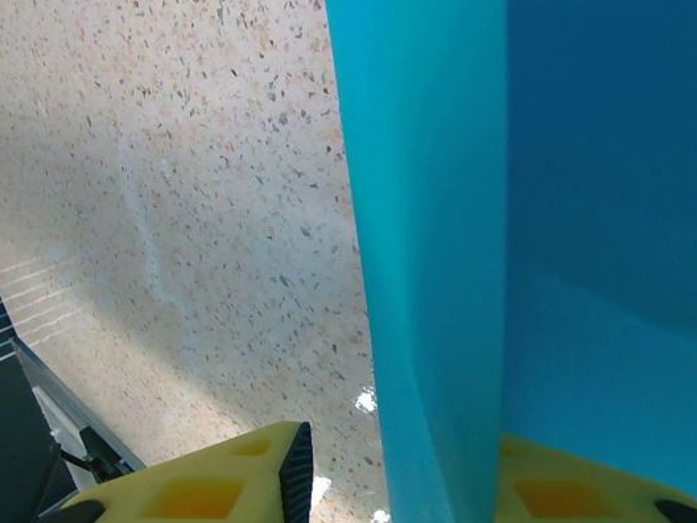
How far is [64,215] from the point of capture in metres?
0.325

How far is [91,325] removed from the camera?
15.07 inches

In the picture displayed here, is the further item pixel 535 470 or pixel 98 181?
pixel 98 181

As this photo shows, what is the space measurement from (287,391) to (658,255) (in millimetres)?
157

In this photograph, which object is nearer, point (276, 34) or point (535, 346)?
point (535, 346)

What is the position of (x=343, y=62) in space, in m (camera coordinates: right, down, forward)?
(-0.001, -0.048, 0.124)

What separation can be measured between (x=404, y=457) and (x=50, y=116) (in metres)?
0.248

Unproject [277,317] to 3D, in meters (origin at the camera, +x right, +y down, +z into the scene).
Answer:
(-0.026, 0.021, 0.196)

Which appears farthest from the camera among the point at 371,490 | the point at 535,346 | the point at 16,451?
the point at 16,451

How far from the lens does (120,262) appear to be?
0.949 feet

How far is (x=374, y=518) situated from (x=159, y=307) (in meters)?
0.152

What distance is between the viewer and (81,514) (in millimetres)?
61

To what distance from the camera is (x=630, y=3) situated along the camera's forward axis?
0.264ft

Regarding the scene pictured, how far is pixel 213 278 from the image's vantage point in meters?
0.220

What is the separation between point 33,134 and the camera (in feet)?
1.003

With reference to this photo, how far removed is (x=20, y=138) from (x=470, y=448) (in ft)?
1.149

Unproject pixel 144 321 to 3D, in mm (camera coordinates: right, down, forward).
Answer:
(-117, 34, 301)

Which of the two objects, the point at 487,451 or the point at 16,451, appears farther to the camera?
the point at 16,451

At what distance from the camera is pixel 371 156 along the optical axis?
0.125m

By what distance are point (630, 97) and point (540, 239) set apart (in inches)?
1.28

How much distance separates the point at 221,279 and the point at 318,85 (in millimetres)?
106

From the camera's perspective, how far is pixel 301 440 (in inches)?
3.26

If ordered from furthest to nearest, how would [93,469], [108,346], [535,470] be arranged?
[93,469] → [108,346] → [535,470]
